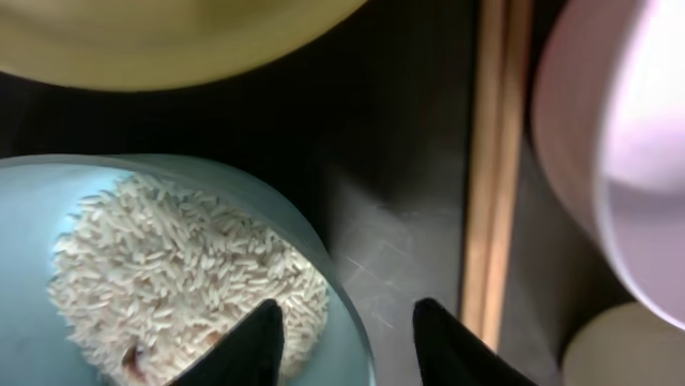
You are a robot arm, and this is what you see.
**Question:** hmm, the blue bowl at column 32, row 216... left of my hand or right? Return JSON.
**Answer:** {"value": "left"}

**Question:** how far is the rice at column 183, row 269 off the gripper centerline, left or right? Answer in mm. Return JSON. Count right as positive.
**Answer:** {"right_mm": -51}

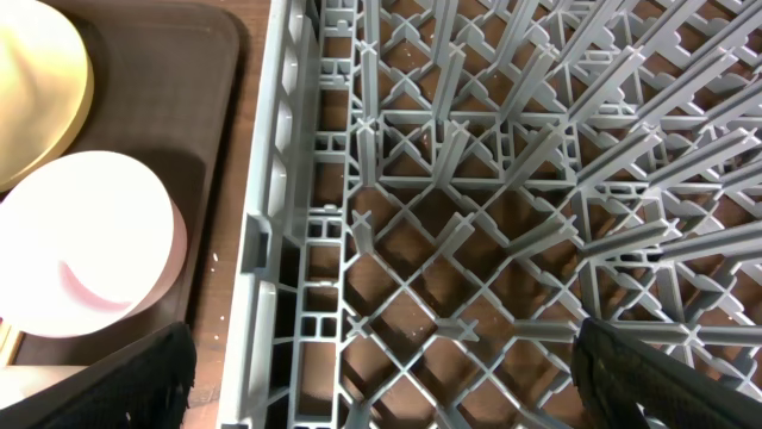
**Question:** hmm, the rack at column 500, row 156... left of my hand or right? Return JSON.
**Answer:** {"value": "right"}

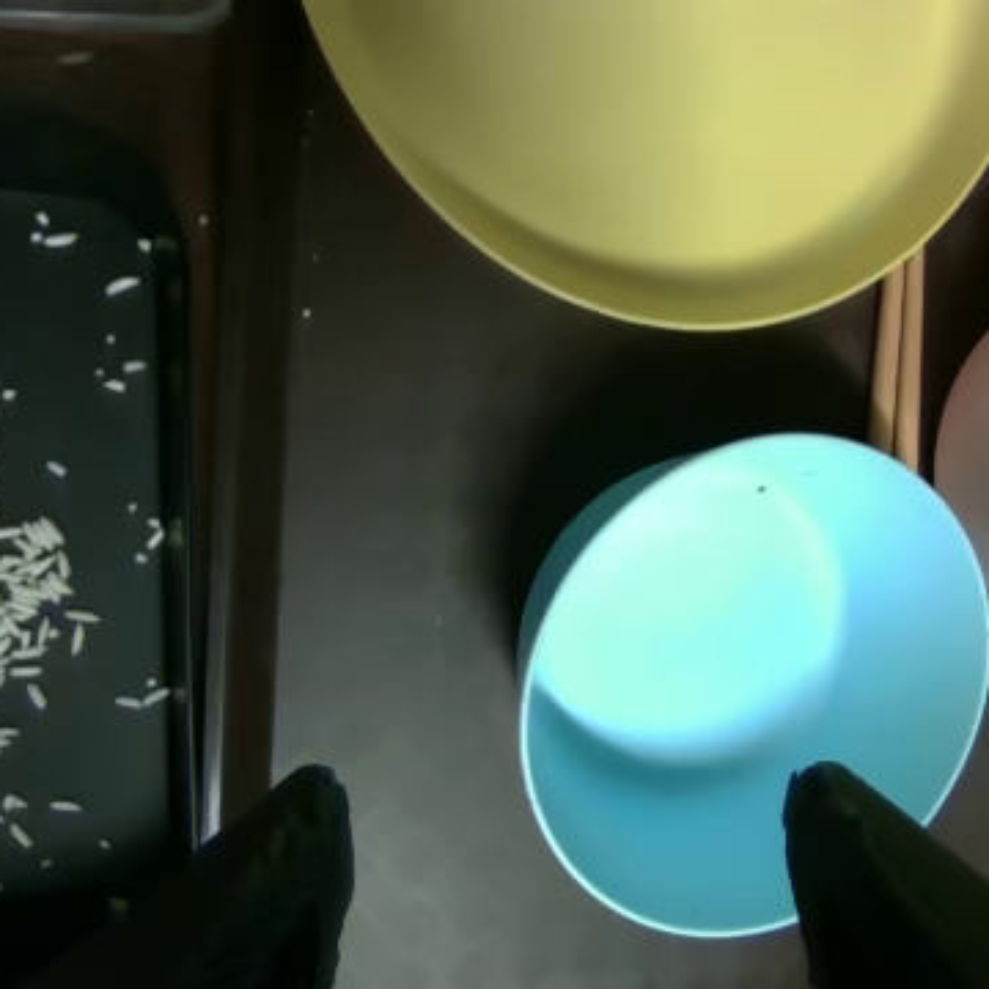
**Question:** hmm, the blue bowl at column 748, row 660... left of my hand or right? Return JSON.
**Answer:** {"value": "right"}

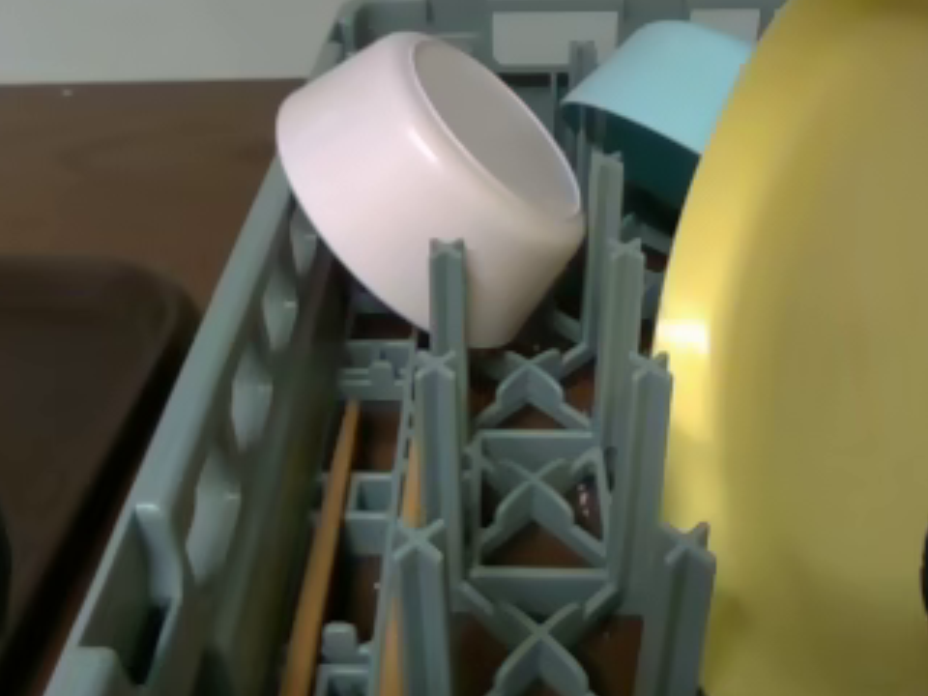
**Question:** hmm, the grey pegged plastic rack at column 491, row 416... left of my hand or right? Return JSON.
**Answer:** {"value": "right"}

